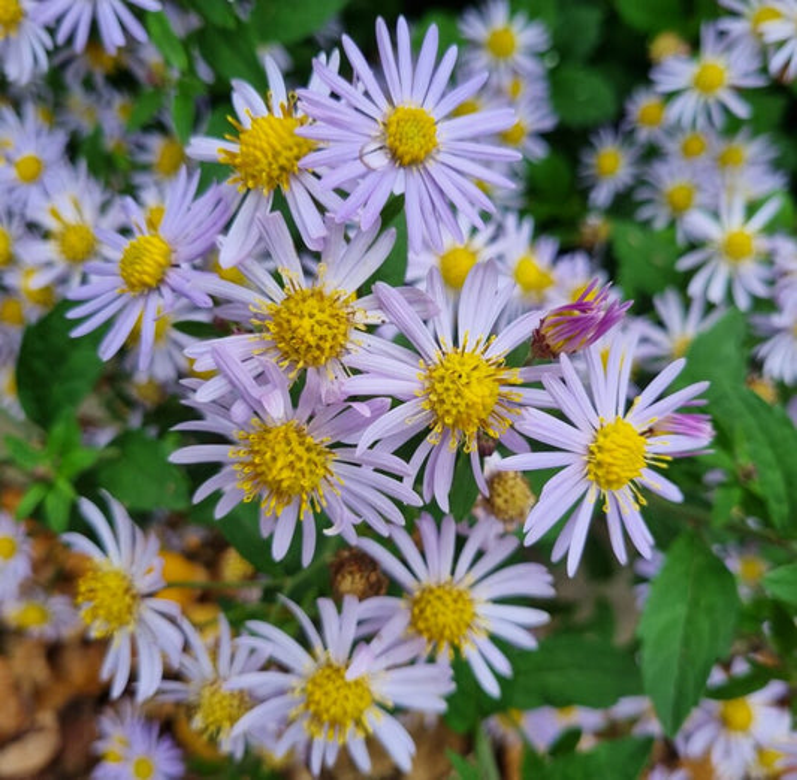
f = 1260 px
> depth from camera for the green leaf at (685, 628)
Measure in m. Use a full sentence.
Seen from the camera, the green leaf at (685, 628) lies at a depth of 0.18 metres.
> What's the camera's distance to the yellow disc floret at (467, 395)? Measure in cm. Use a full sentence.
The depth of the yellow disc floret at (467, 395) is 15 centimetres.
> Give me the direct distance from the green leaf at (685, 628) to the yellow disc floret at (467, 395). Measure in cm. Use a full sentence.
The segment joining the green leaf at (685, 628) and the yellow disc floret at (467, 395) has a length of 6 centimetres.
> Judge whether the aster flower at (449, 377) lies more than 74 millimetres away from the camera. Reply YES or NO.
YES
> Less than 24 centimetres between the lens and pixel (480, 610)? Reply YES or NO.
YES
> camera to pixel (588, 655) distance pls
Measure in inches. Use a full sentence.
Seen from the camera, pixel (588, 655) lies at a depth of 8 inches.
